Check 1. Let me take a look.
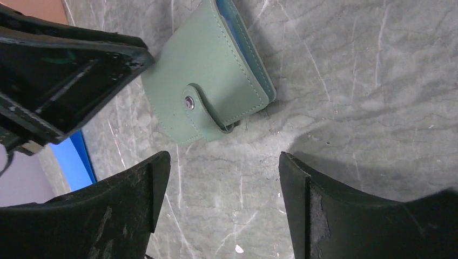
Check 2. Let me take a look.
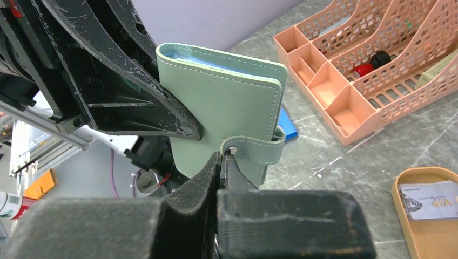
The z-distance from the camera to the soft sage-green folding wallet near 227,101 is 0.13m.
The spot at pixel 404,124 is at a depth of 0.50m.
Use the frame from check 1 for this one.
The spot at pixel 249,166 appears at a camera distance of 0.18m.
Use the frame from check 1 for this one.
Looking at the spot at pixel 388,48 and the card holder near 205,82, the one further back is the card holder near 205,82.
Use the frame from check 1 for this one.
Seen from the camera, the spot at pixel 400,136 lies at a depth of 0.11m.
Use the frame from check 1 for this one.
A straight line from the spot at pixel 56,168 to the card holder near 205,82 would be 0.57m long.
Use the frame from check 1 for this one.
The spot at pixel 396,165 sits 0.12m from the camera.
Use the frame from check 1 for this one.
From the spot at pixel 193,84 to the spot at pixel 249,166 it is 0.07m.
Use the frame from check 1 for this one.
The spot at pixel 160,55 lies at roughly 0.18m from the camera.
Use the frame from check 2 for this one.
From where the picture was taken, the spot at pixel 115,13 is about 0.15m away.
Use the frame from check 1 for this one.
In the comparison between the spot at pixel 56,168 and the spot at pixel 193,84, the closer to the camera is the spot at pixel 193,84.
